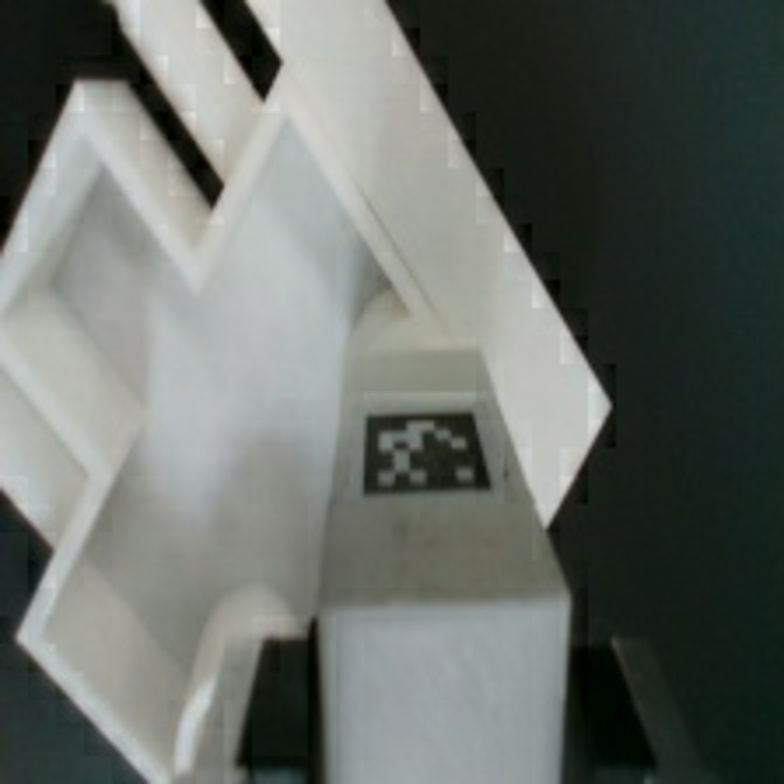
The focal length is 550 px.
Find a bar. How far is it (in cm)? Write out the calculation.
Position in the image: (439, 561)
Opposite edges: (327, 554), (551, 554)
Size in pixels = 551 - 327 = 224 px
True size: about 2.9 cm
Depth = focal length * true size / size in pixels = 550 * 2.9 / 224 = 7.1 cm
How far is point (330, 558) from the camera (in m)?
0.072
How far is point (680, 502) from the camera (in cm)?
18.1
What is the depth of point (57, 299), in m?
0.149
